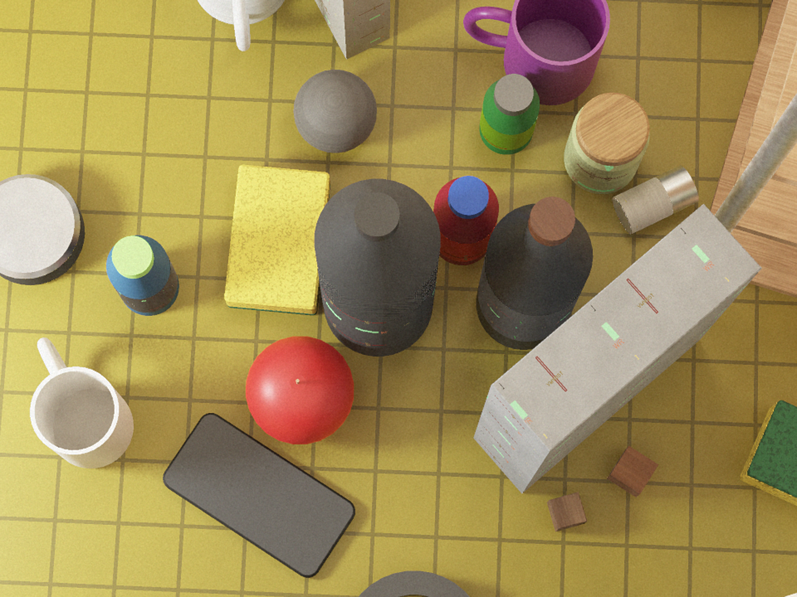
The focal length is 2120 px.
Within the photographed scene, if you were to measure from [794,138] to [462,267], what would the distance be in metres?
0.461

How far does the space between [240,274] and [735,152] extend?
0.412 m

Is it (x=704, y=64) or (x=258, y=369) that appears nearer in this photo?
(x=258, y=369)

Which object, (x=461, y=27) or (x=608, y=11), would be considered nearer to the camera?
(x=608, y=11)

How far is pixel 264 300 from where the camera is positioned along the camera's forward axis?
166.6cm

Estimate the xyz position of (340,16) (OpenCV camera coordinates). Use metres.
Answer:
(-0.045, -0.219, 1.642)

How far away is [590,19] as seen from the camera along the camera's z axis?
5.547ft

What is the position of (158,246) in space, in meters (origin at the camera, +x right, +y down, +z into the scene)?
(-0.183, -0.040, 1.613)

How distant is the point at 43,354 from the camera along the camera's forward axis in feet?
5.264

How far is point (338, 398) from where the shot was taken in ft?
5.303

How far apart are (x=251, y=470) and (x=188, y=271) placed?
0.170 metres

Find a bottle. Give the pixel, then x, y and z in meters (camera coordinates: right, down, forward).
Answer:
(533, 273), at (0.094, -0.018, 1.475)

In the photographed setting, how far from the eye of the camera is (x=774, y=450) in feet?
5.367

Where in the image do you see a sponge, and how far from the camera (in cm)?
(276,240), 167.6 cm

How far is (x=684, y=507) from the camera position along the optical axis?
1.668 meters

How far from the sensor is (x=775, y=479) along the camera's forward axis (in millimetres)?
1632

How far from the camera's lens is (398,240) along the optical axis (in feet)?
4.656

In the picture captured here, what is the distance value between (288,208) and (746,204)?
39.6 centimetres

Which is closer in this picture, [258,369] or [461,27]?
[258,369]
